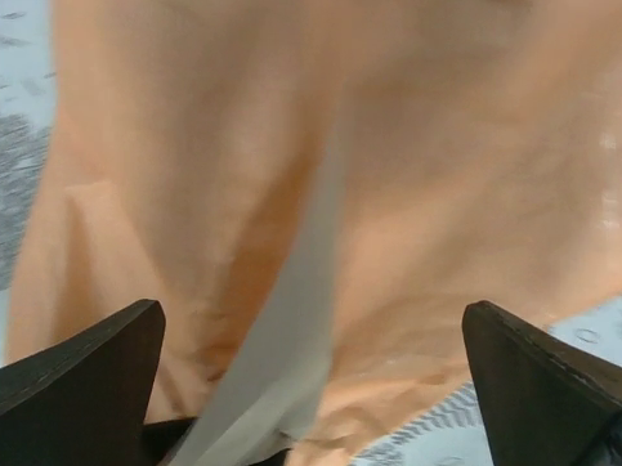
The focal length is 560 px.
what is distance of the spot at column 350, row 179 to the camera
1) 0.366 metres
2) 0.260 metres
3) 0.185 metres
3) 0.185 metres
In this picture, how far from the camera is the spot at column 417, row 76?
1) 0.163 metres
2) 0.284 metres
1) 0.163 metres
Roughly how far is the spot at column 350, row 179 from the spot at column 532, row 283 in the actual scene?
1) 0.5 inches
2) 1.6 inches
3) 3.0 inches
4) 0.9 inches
3) 3.0 inches
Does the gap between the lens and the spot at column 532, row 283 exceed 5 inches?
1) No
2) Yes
2) Yes
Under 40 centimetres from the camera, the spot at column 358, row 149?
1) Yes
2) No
1) Yes
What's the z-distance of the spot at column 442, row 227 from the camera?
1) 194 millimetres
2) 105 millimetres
1) 194 millimetres
